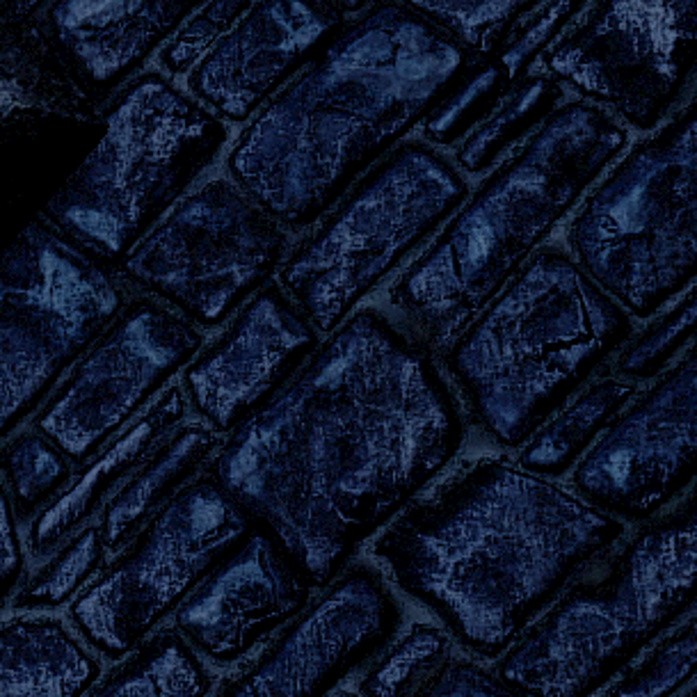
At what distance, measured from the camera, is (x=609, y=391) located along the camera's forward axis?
2589mm

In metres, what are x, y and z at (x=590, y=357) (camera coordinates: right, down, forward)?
(0.81, 0.02, 2.58)

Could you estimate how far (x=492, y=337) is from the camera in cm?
259

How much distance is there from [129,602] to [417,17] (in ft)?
7.71

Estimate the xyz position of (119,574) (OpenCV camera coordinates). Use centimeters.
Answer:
(-85, 81, 270)

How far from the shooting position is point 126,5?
8.41ft

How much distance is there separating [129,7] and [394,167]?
1.16 meters

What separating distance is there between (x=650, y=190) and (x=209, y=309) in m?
1.58

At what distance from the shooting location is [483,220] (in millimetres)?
2567

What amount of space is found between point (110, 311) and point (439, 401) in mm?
1233

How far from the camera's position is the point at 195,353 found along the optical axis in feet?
8.64

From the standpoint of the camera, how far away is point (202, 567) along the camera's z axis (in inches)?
106

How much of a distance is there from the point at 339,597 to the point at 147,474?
81 centimetres

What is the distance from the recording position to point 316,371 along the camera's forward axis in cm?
262

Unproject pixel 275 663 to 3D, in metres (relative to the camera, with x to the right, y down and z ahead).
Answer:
(-0.27, 1.10, 2.69)

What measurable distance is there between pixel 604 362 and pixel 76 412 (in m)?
1.88

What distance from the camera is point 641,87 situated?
2518 millimetres

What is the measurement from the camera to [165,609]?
8.85ft
